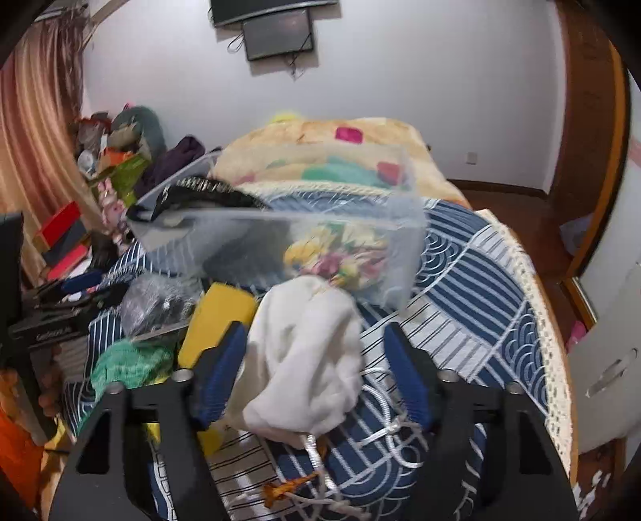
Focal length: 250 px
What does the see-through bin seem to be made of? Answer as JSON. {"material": "plastic"}
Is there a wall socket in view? Yes, there is a socket low on the back wall.
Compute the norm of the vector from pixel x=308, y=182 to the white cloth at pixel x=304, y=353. 278 millimetres
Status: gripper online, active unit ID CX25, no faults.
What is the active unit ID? The active unit ID is CX25.
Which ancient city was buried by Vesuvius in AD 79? Pompeii was buried by the eruption of Vesuvius in AD 79.
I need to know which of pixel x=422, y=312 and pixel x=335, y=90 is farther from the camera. pixel x=335, y=90
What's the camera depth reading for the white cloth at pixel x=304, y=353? 95 millimetres
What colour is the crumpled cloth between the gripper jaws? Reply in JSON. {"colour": "white"}
